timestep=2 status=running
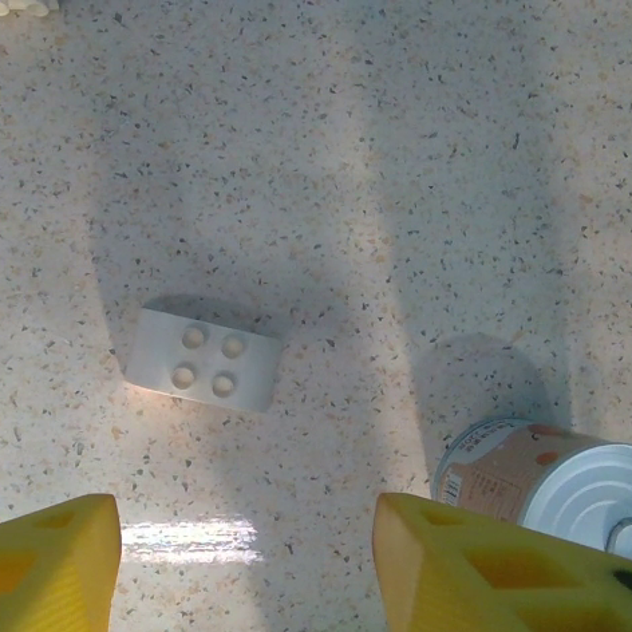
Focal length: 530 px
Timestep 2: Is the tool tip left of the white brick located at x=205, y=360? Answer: No.
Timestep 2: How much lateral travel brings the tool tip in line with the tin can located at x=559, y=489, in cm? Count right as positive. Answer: 11.3
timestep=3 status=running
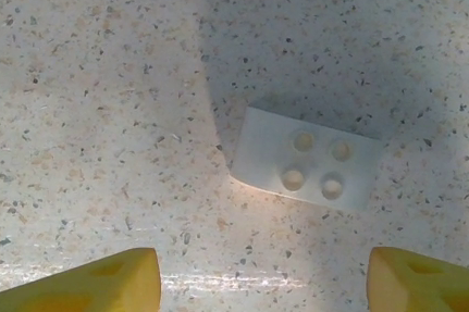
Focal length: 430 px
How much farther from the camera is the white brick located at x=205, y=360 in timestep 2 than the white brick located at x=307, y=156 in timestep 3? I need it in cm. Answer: 3.7
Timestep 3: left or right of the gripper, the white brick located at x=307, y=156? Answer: right
